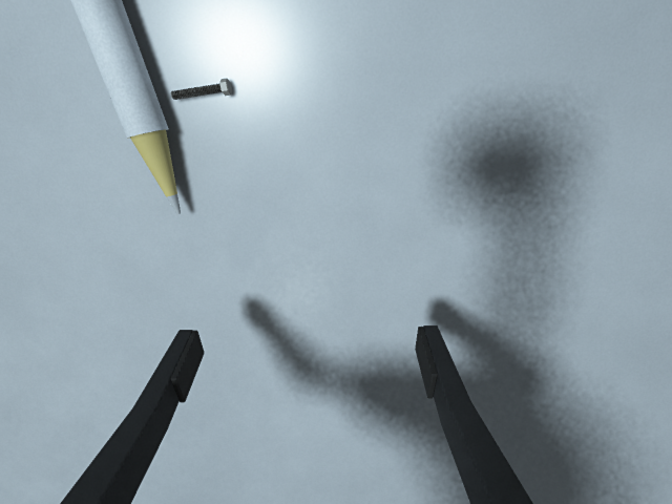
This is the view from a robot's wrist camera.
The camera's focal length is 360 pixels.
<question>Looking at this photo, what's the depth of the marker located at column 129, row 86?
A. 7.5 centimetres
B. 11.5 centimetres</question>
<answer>B</answer>
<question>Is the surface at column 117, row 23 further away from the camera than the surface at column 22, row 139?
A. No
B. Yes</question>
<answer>A</answer>
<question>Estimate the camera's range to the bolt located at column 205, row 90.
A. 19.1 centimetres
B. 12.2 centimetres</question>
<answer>B</answer>
